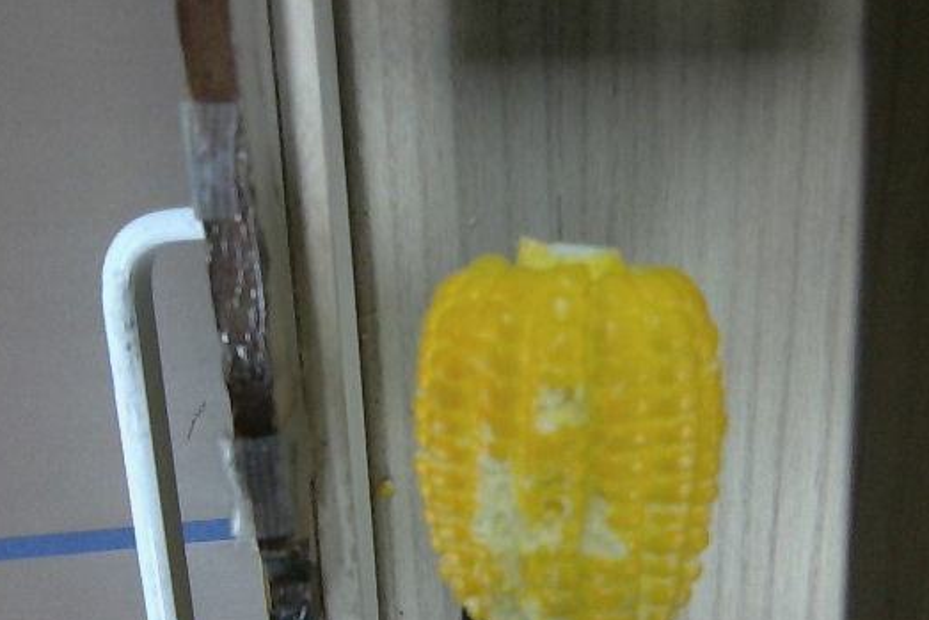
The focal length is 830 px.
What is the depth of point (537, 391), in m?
0.112
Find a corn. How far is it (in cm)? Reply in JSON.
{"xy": [571, 455], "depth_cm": 11.3}
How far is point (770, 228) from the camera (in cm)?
20.5
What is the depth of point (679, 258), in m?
0.205
